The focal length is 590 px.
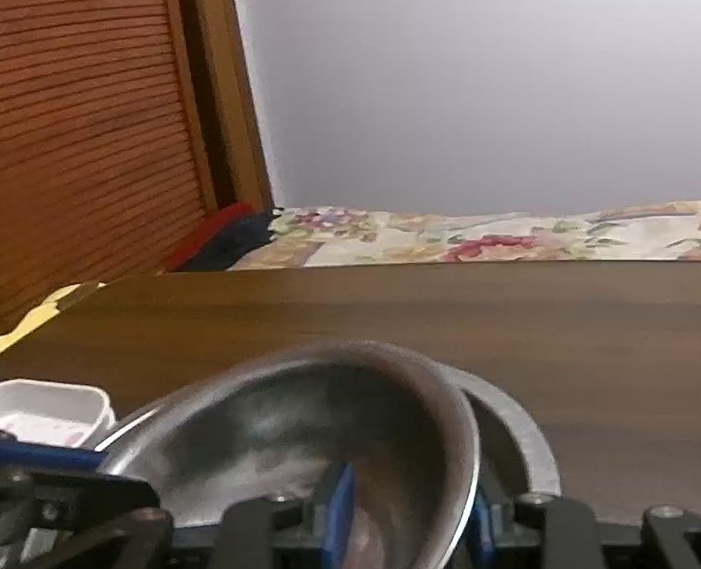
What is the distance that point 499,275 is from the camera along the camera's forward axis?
433 millimetres

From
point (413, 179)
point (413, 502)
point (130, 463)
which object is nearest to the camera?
point (413, 502)

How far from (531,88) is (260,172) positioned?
46.87 inches

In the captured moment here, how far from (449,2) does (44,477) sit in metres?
2.231

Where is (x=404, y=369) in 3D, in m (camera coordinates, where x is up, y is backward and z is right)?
(-0.024, -0.167, 0.015)

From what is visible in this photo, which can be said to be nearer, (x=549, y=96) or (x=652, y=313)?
(x=652, y=313)

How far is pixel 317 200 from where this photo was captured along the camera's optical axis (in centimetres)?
260.5

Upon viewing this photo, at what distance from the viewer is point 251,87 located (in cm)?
252.6

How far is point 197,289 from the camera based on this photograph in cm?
54.7

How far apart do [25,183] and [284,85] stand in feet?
5.269

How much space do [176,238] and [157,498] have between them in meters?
1.317

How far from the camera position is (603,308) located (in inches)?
13.82

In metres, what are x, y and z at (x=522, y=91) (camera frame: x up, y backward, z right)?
(0.721, -2.051, 0.616)

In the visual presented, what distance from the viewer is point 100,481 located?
16.3cm

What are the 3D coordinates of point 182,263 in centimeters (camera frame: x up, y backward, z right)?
(5.2, -133.9, -38.7)

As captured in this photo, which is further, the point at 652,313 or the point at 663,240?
the point at 663,240

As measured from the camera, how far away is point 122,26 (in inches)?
48.01

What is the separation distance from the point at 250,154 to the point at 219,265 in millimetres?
1264

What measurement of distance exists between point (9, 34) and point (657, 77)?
6.397 ft

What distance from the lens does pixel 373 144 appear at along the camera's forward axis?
2.391 meters

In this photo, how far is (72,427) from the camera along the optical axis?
12.49 inches

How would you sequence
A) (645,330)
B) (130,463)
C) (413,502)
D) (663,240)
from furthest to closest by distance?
(663,240) > (645,330) > (130,463) > (413,502)

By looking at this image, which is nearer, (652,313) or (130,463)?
(130,463)
